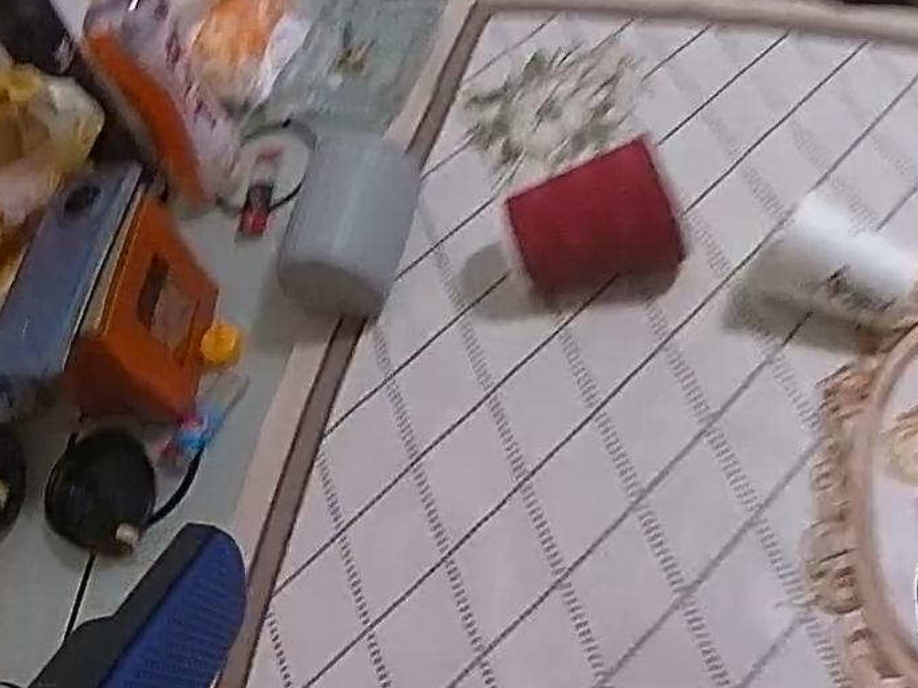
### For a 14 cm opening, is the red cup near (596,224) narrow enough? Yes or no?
Yes

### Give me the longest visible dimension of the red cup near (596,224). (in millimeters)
It's about 106 mm long.

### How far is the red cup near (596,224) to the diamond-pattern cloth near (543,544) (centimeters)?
Just about 19.4 cm.

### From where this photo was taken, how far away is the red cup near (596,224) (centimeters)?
About 50.3 cm.

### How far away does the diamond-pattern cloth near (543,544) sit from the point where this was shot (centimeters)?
Its depth is about 45.7 cm.

